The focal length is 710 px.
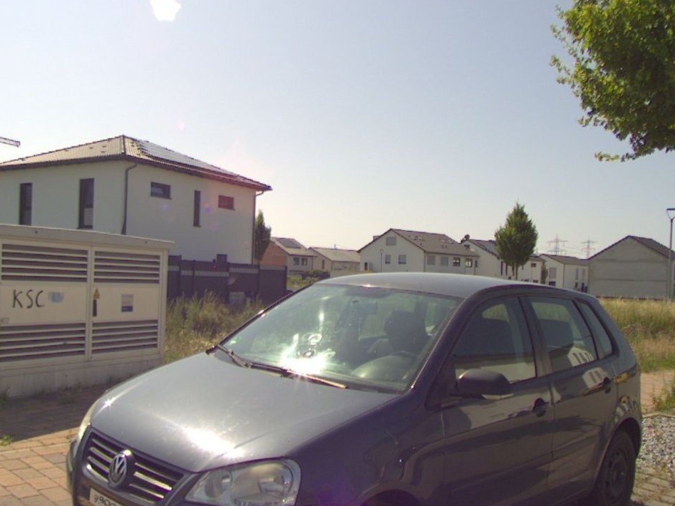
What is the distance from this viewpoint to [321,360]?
479cm

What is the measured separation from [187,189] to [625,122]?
28448 mm

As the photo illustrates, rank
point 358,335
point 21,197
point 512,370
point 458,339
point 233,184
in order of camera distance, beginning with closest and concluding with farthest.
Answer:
1. point 458,339
2. point 512,370
3. point 358,335
4. point 21,197
5. point 233,184

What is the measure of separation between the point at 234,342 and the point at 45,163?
3096 cm

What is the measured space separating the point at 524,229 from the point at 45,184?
83.6ft

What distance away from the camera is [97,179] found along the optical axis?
30.7m

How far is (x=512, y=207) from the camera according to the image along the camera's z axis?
41615mm

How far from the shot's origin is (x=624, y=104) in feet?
25.7

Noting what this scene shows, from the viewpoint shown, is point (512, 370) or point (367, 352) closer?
point (512, 370)

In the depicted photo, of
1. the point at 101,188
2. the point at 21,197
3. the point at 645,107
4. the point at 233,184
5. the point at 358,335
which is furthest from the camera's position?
the point at 233,184

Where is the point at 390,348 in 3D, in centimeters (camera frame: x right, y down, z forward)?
(35, 62, 485)

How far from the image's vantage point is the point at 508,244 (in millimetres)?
42053

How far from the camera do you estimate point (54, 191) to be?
3198 cm

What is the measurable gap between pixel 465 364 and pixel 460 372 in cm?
5

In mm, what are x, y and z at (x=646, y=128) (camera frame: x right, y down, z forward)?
(2962, -1158, 7513)

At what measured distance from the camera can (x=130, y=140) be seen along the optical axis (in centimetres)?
3467

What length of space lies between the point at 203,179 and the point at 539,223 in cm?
1886

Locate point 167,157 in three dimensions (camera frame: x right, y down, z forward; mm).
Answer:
(-8049, -4322, 32738)

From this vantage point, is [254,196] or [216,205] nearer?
[216,205]

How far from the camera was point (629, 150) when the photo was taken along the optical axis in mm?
7647

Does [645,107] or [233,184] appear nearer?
[645,107]

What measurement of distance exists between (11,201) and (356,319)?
32999 millimetres

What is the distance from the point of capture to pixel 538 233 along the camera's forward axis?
41081 mm
